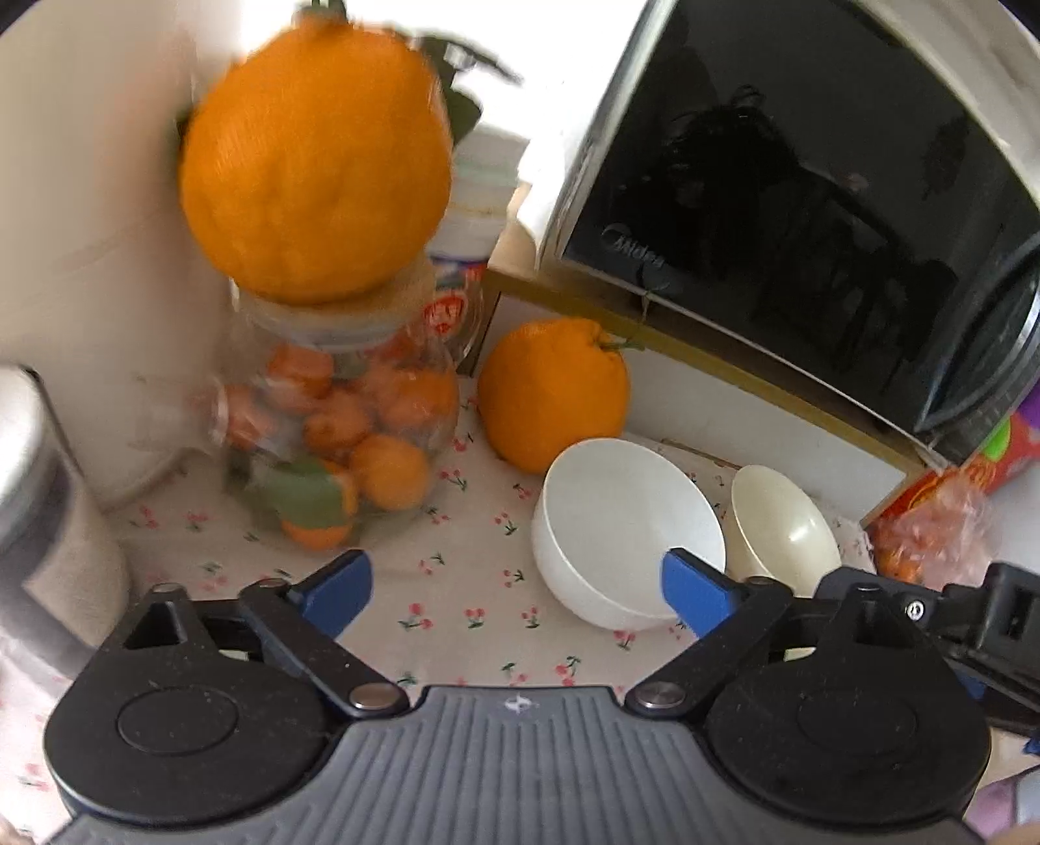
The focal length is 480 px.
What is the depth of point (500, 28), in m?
0.201
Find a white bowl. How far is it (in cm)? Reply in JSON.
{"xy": [615, 506], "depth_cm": 25.8}
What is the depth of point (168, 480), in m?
0.197
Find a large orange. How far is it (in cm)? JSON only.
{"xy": [554, 383], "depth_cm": 24.5}
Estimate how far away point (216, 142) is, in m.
0.086
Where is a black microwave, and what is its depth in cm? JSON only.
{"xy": [792, 174], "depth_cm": 19.6}
